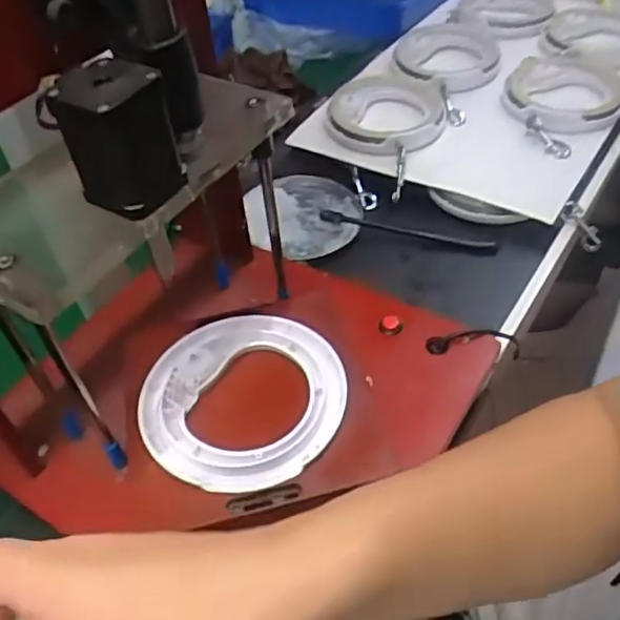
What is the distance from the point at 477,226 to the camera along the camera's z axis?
0.634 metres

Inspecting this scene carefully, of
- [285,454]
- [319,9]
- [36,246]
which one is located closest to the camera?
[36,246]

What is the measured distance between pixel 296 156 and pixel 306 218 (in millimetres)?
84

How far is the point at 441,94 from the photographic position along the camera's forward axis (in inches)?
29.77

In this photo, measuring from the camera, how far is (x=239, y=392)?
0.433m

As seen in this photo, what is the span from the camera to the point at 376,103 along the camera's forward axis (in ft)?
2.495

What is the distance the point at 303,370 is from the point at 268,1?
749 millimetres

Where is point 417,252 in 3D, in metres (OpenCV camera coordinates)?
(0.105, -0.056, 0.622)

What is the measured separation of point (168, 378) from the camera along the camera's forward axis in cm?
43.3

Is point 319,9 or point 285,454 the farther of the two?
point 319,9

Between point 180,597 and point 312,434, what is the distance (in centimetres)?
17.8

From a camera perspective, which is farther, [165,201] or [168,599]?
[165,201]

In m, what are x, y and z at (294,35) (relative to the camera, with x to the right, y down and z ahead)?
(-0.022, -0.401, 0.933)

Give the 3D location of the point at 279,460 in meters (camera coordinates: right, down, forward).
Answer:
(-0.019, 0.091, 0.387)

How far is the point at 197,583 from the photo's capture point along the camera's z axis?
0.762ft

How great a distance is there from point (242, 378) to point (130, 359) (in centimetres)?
9.3

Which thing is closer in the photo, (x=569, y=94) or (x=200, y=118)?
(x=200, y=118)

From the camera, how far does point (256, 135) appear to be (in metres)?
0.368

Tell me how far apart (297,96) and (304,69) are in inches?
6.57

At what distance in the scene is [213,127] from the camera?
1.190 feet

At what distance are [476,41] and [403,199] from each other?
319 millimetres

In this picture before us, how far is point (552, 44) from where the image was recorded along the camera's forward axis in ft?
2.641

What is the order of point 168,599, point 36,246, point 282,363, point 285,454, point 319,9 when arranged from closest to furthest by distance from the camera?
point 168,599
point 36,246
point 285,454
point 282,363
point 319,9
